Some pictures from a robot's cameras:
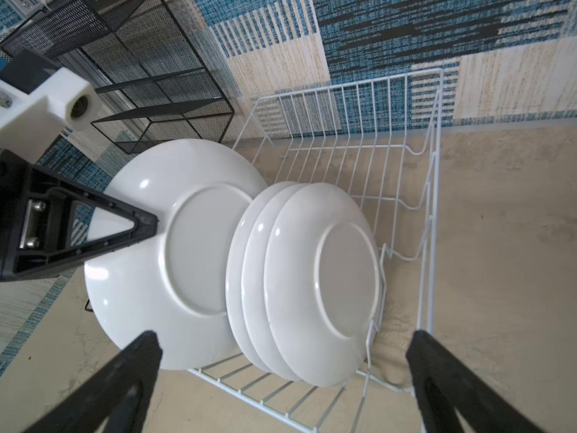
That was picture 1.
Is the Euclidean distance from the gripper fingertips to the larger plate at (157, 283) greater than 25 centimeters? no
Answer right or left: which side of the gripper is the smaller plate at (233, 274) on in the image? left
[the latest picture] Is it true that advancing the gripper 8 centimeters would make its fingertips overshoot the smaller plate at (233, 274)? no
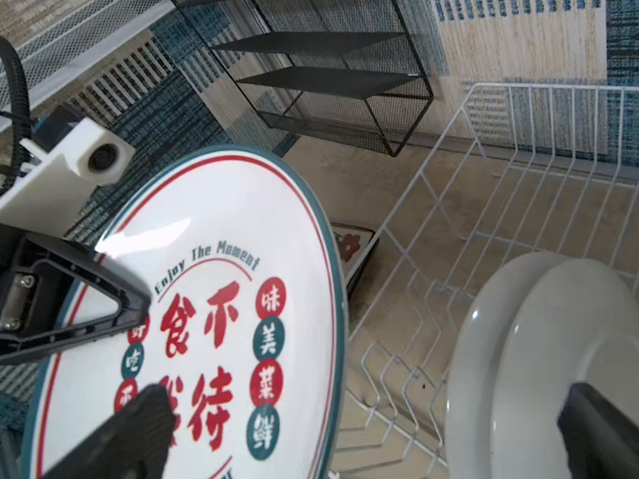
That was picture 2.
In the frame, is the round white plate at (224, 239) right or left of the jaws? left
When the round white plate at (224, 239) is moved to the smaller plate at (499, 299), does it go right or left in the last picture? right
